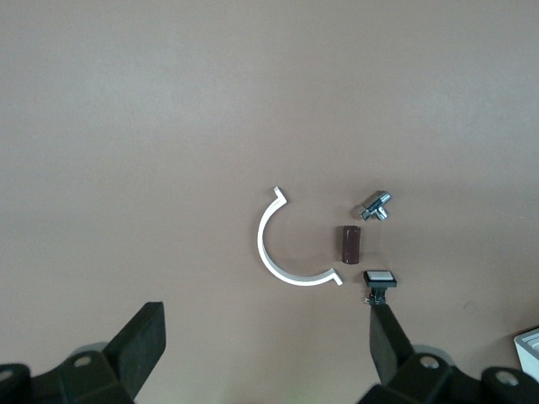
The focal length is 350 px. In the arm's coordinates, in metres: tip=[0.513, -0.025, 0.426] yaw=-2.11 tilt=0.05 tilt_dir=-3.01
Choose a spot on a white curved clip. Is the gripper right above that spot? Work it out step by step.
White curved clip: pixel (306, 281)
Where the gripper would land: (275, 196)
Offset right in the image ≈ 0.048 m
Offset up in the image ≈ -0.146 m
Image right, in the arm's axes = (cos(yaw), sin(yaw)) = (cos(-2.11), sin(-2.11)) = (-0.513, -0.858)
Image up, in the arm's axes = (-sin(yaw), cos(yaw)) = (0.858, -0.513)
Move = offset right × image right + offset up × image up = 0.048 × (-0.513, -0.858) + (-0.146) × (0.858, -0.513) = (-0.150, 0.034) m
Goal = tip + move = (0.513, -0.025) + (-0.150, 0.034) = (0.363, 0.009) m
Length of the move = √((-0.150)² + 0.034²) = 0.154 m
Lined up (within 0.02 m)? 0.154 ≥ 0.02, so no
